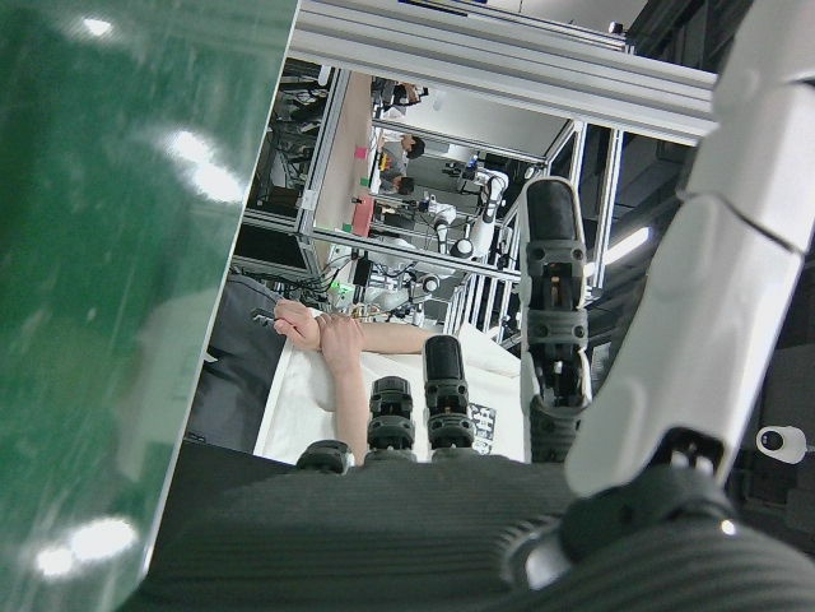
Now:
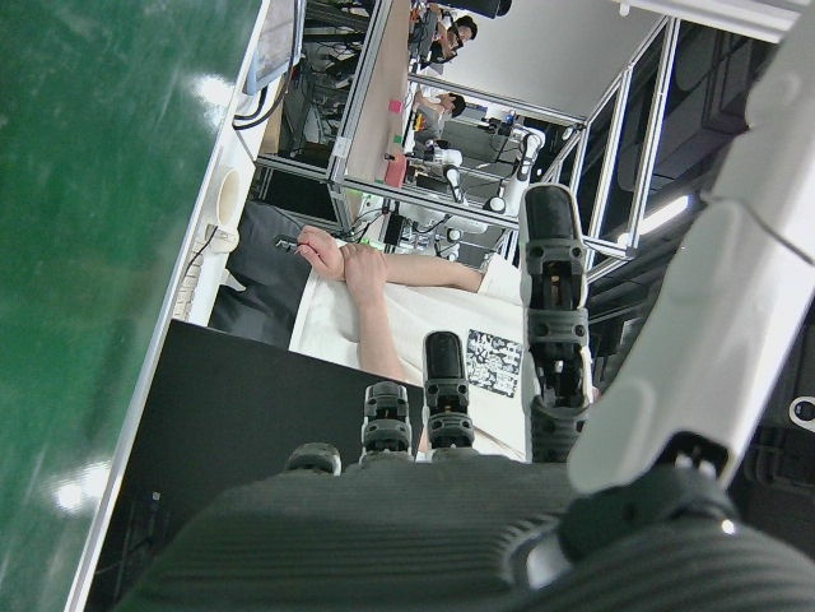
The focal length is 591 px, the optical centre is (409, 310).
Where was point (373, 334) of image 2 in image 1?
[349, 403]
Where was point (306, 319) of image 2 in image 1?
[281, 389]
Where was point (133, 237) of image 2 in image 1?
[126, 493]
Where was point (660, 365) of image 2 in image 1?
on the gripper
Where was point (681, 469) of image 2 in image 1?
on the gripper
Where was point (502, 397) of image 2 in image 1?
hidden
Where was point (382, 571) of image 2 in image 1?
on the gripper
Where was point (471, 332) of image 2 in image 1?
hidden
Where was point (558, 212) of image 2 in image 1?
moved
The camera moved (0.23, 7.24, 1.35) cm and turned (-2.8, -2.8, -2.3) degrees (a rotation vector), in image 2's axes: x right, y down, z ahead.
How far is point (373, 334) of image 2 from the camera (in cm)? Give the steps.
Match in image 1: (349, 403)
Lens distortion: small
Corrected for the turn = (349, 403) rotated by (2.8, 2.8, 2.3) degrees = (375, 371)
Shift in y = 371 − 334 = 37 px
Pixels from centre = 371 − 310 = 61 px
Depth = (focal length × move down − pixels from centre × move ahead) ÷ shift = (591 × 7.24 − 61 × 1.35) ÷ 37 = (4278.84 − 82.35) ÷ 37 = 4196.49 ÷ 37 = 113.4 cm
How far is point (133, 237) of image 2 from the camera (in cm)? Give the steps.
Match in image 1: (126, 493)
Lens distortion: small
Corrected for the turn = (126, 493) rotated by (2.8, 2.8, 2.3) degrees = (158, 448)
Shift in y = 448 − 237 = 211 px
Pixels from centre = 448 − 310 = 138 px
Depth = (focal length × move down − pixels from centre × move ahead) ÷ shift = (591 × 7.24 − 138 × 1.35) ÷ 211 = (4278.84 − 186.3) ÷ 211 = 4092.54 ÷ 211 = 19.4 cm
